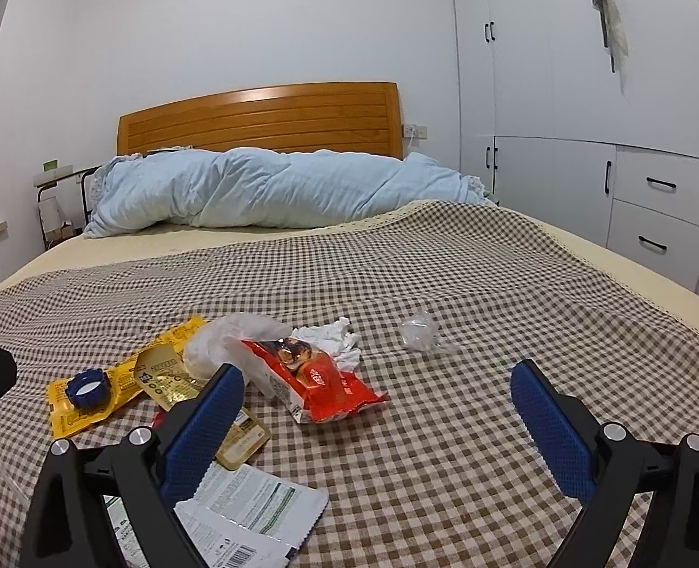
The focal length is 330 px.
* **estimated depth of the surface at (187,245):** 0.826 m
* **front-most of the surface at (607,257), the surface at (358,424):** the surface at (358,424)
* **farther item, the surface at (309,454) vs the surface at (393,197):** the surface at (393,197)
* **depth of the surface at (351,433):** 0.251 m
* **viewer distance to the surface at (537,307):** 0.390 m
* **the surface at (537,307) to the surface at (607,257) dist:** 0.330 m
